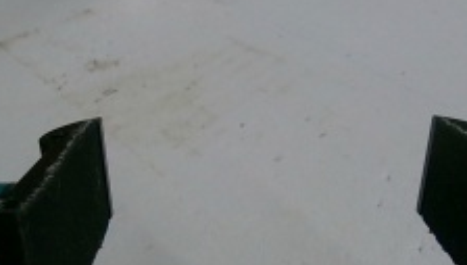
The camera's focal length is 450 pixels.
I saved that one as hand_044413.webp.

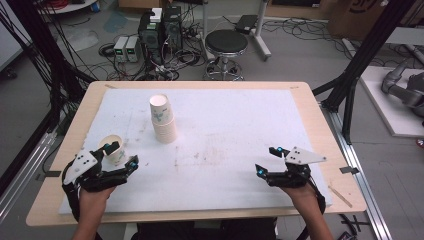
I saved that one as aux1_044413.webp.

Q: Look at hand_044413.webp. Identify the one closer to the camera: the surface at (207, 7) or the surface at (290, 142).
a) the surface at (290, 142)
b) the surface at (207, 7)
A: a
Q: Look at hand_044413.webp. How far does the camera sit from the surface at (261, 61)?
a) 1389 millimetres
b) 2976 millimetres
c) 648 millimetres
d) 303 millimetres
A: d
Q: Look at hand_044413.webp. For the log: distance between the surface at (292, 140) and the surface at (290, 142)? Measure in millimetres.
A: 2 millimetres
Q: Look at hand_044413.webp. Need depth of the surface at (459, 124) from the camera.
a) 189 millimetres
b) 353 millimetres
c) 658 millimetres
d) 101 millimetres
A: d
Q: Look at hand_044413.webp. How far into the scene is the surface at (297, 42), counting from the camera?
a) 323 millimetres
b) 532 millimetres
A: a
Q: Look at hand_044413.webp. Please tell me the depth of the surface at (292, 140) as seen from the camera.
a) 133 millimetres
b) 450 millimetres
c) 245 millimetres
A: c
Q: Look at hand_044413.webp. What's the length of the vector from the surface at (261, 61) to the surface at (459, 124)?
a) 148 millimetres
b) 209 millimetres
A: b
